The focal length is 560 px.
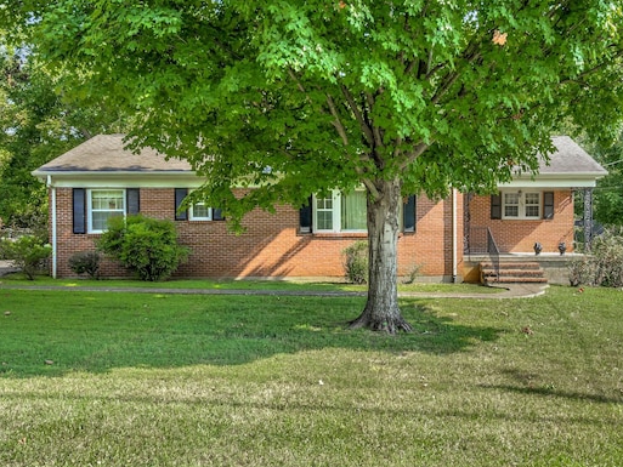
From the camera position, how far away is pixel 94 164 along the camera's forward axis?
1656 cm

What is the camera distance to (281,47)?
5.80m

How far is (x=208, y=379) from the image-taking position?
5973mm

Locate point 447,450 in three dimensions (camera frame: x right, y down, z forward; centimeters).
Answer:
(99, 157, 403)

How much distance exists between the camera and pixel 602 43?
7.03 metres

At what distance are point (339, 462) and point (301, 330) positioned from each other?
5.32 m

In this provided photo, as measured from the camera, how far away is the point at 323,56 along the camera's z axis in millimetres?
6084

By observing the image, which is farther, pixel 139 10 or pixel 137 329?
pixel 137 329

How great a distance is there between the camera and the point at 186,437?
14.0 ft

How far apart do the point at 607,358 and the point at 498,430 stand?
3687 millimetres

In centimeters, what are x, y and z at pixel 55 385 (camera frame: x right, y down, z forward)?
(-256, 152, 566)

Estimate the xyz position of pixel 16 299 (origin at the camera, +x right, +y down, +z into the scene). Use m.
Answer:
(-6.32, 1.40, 12.16)

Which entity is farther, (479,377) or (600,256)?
(600,256)

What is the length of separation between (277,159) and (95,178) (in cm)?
953

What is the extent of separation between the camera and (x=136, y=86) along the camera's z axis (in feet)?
22.6

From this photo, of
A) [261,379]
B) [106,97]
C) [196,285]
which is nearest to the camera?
[261,379]

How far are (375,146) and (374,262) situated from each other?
192 cm

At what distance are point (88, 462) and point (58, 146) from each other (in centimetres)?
2557

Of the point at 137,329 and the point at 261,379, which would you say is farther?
the point at 137,329

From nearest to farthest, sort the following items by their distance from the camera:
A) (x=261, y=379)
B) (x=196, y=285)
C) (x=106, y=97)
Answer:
(x=261, y=379)
(x=106, y=97)
(x=196, y=285)

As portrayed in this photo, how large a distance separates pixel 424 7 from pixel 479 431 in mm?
4820

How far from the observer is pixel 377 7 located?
6796mm

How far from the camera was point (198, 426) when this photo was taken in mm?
4495
